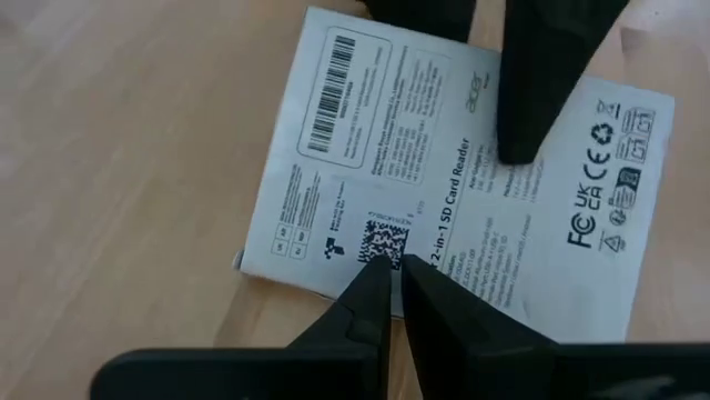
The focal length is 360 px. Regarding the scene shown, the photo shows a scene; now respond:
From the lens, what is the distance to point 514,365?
0.04 m

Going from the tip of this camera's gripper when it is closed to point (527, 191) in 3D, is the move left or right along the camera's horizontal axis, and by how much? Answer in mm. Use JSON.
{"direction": "right", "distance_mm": 35}

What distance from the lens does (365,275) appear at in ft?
0.30

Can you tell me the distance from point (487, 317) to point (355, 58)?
0.07 metres

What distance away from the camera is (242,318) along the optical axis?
0.285ft

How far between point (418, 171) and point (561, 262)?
1.75 inches

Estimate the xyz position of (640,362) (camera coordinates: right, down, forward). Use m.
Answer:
(0.028, 0.015, 0.035)

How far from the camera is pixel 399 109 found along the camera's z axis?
0.321 feet

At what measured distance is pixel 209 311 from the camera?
8.7cm

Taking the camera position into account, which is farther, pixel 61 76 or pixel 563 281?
pixel 61 76

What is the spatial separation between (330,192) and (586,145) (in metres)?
0.07

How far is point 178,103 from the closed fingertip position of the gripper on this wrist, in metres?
0.08

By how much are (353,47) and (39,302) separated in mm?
103

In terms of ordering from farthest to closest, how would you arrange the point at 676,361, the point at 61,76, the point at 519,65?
the point at 61,76, the point at 519,65, the point at 676,361

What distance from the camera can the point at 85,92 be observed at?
0.11 meters

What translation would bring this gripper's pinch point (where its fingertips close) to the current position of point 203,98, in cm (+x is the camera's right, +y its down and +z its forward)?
(-5.9, -5.2, 0.3)

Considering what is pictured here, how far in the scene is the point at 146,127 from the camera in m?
0.11

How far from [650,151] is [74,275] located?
154 millimetres

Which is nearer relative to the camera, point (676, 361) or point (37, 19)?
point (676, 361)

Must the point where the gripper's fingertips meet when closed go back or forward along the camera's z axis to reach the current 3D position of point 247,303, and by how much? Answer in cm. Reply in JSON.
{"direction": "back", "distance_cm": 2.2}

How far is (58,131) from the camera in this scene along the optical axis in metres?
0.11

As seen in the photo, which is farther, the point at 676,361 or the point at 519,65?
the point at 519,65

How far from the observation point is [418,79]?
0.10 metres

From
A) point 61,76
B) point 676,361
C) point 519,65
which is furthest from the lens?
point 61,76

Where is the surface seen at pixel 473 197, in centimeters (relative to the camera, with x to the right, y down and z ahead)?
(3.1, -0.2, 9.6)

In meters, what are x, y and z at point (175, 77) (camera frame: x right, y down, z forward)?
(-0.059, -0.041, 0.115)
